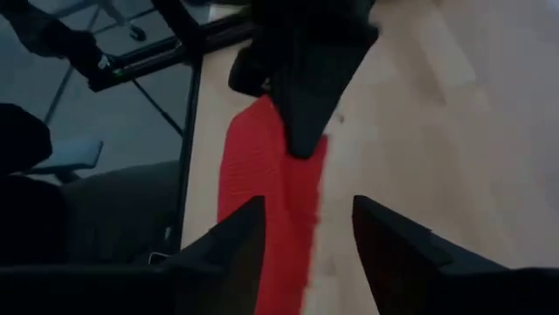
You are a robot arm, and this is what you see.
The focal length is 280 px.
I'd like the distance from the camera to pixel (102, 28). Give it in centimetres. Roughly 254.9 centimetres
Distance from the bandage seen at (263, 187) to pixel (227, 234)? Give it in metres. Roughly 0.068 metres
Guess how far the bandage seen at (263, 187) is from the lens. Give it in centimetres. Roughly 14.0 centimetres
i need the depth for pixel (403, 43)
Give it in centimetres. Roughly 43.2 centimetres
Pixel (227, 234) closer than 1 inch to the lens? No
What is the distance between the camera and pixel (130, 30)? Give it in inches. Roughly 92.8 inches
